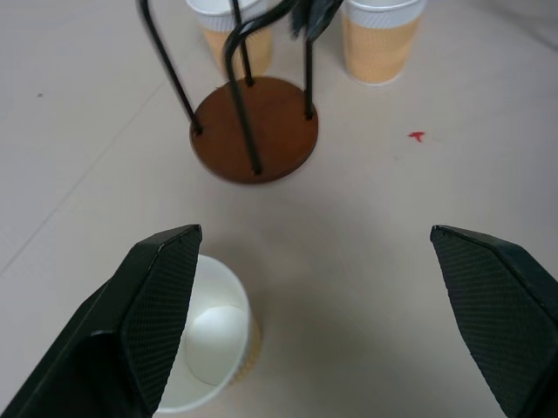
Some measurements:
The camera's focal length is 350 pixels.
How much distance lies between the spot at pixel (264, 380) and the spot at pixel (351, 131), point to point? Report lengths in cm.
21.8 centimeters
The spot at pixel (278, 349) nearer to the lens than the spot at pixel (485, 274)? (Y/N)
N
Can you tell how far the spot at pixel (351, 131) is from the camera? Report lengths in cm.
31.3 centimeters
